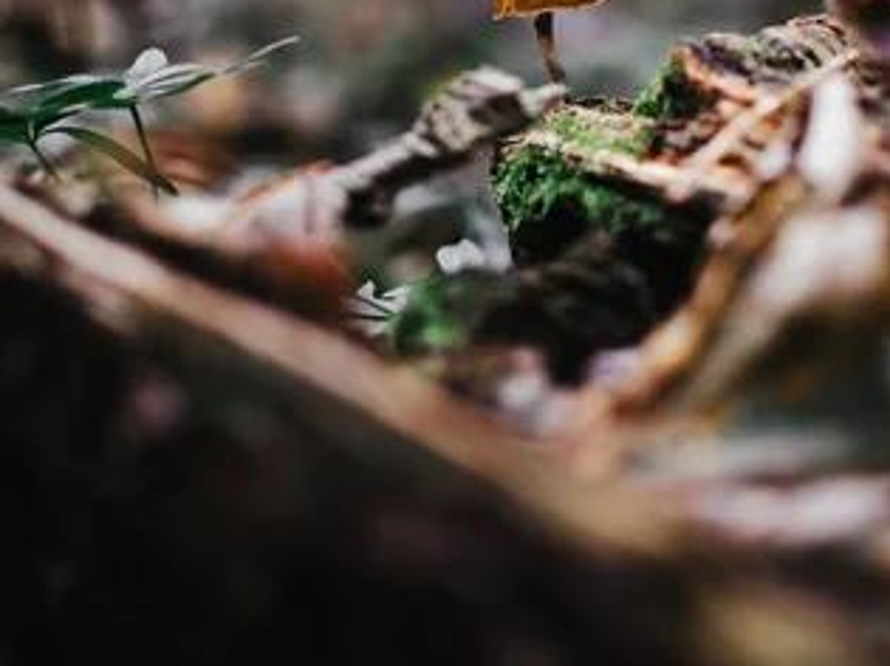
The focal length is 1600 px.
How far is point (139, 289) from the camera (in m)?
0.200
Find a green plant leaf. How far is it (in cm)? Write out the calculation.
Pixel: (199, 71)
Endpoints: (134, 91), (295, 40)
Size in the image = √((295 − 134)² + (91 − 40)²) = 169 px
True size ≈ 3.1 cm
Depth = focal length × true size ÷ size in the image = 1600 × 3.1 ÷ 169 = 29.3 cm
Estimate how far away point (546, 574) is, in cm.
16.8
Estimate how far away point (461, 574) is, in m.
0.171
